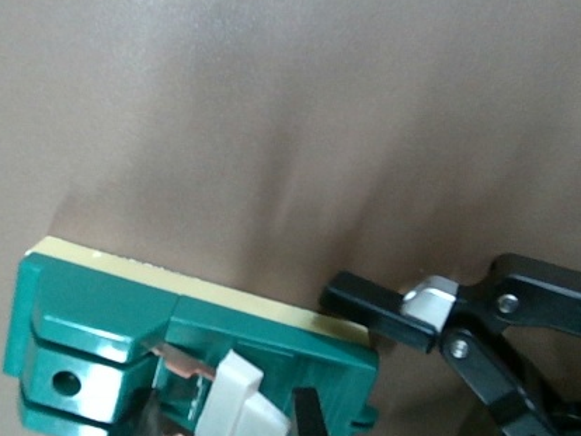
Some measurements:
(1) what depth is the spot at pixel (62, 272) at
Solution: 0.160m
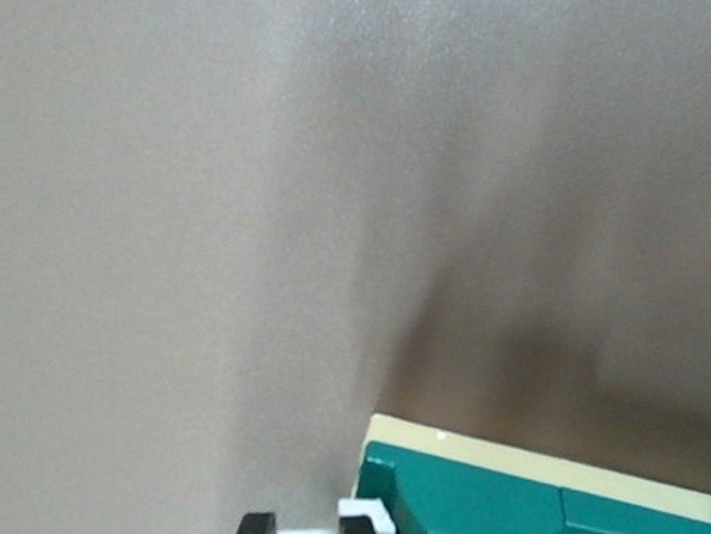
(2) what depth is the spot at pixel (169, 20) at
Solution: 0.177m
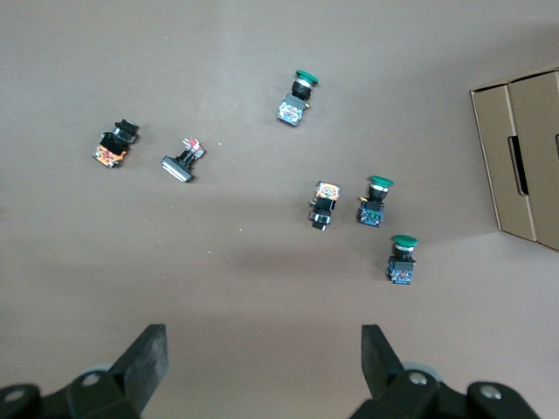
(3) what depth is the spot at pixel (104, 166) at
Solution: 0.544m
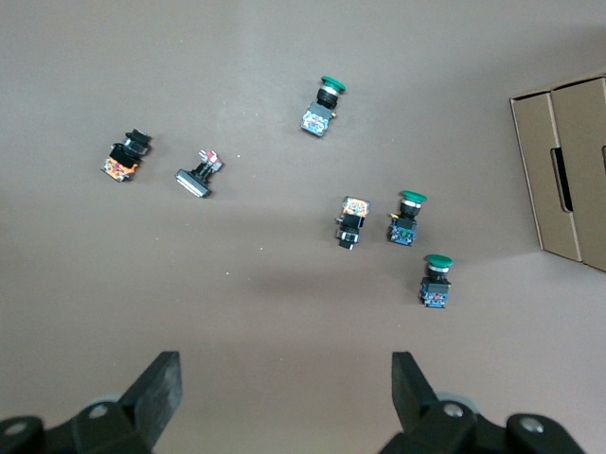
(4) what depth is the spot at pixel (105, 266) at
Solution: 0.569m
